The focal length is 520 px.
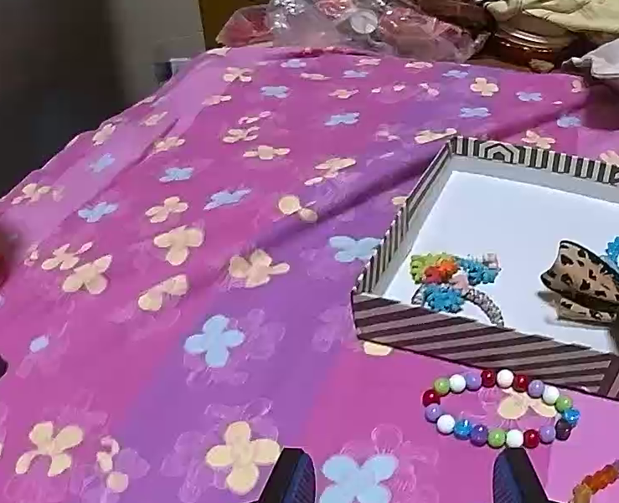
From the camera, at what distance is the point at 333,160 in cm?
50.2

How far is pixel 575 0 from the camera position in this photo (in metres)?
0.770

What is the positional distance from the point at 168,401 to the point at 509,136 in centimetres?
42.7

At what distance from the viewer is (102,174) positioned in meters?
0.563

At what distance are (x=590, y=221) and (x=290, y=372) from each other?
10.68 inches

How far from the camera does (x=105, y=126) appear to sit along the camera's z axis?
2.181ft

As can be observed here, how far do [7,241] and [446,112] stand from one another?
1.688 ft

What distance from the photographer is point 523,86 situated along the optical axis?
654 millimetres

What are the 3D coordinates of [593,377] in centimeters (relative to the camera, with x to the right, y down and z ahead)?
(15.0, 6.5, 23.8)

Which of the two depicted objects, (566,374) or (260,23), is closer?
(566,374)

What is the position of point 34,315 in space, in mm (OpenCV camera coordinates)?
(-222, 42, 369)

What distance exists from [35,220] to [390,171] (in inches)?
14.87

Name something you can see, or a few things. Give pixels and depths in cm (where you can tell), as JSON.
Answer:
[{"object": "mixed-colour bead bracelet", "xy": [502, 408]}, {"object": "pink flowered bedspread", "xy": [205, 237], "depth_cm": 40.1}, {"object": "leopard bow", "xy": [582, 283], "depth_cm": 28.0}, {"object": "striped shallow box", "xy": [582, 354], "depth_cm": 23.1}]

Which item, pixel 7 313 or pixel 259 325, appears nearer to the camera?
pixel 259 325

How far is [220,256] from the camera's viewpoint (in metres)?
0.379

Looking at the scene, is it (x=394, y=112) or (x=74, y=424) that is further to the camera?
(x=394, y=112)

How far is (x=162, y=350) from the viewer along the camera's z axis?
0.321 m

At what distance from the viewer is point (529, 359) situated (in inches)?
9.88
